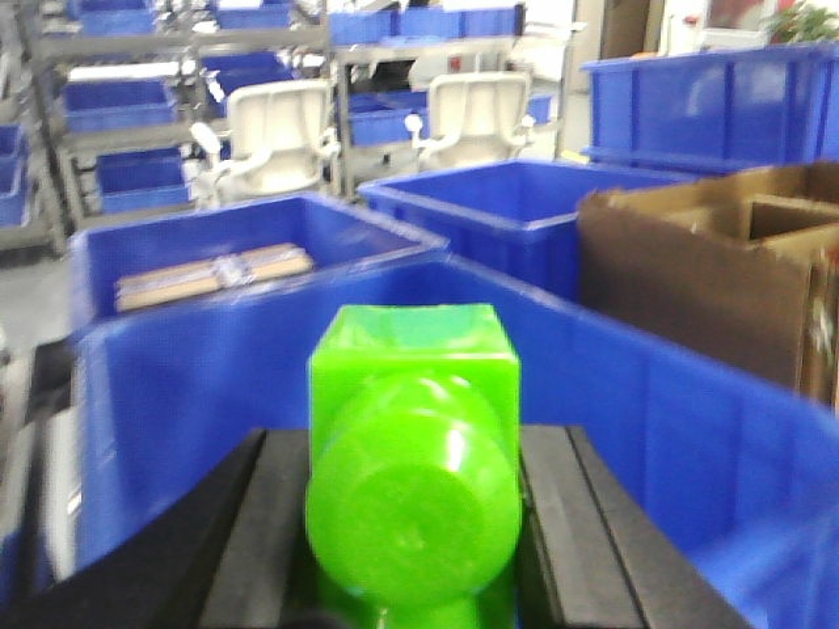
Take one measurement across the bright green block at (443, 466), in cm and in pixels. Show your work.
Actual size ≈ 2.8 cm
Endpoints: (311, 466), (519, 466)
Apparent size = 519 - 311 = 208 px
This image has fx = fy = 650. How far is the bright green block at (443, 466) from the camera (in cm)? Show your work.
Depth = focal length × actual size / apparent size = 650 × 2.8 / 208 = 8.7 cm
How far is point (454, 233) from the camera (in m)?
0.807
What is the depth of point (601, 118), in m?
1.189
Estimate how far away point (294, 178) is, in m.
2.348
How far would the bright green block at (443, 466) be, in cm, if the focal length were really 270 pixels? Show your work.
Depth = focal length × actual size / apparent size = 270 × 2.8 / 208 = 3.6 cm
